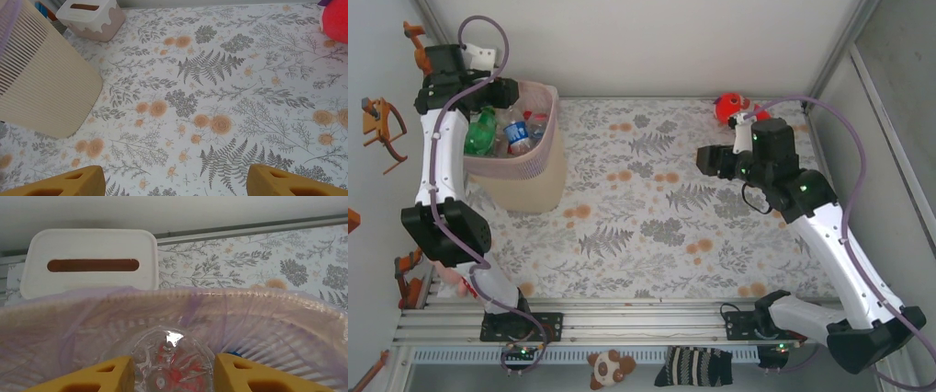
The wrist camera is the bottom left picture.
> Length of the white slotted box at pixel (90, 265)?
Maybe 18.9 cm.
> Pick the nearer of the floral-patterned table at pixel (273, 258) and the white slotted box at pixel (90, 265).
The closer one is the white slotted box.
